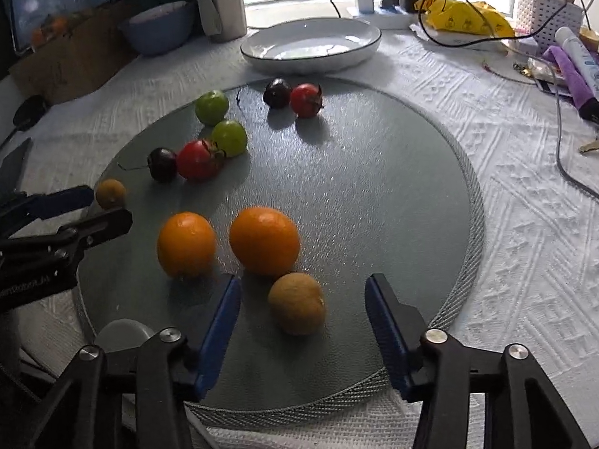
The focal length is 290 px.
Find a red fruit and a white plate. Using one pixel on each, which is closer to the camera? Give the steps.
Red fruit: pixel (307, 103), depth ≈ 22.5 cm
White plate: pixel (323, 43), depth ≈ 35.8 cm
Depths: 22.5 < 35.8
Closer: red fruit
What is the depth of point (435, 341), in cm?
7.0
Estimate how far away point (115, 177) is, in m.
0.229
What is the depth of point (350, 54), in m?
0.274
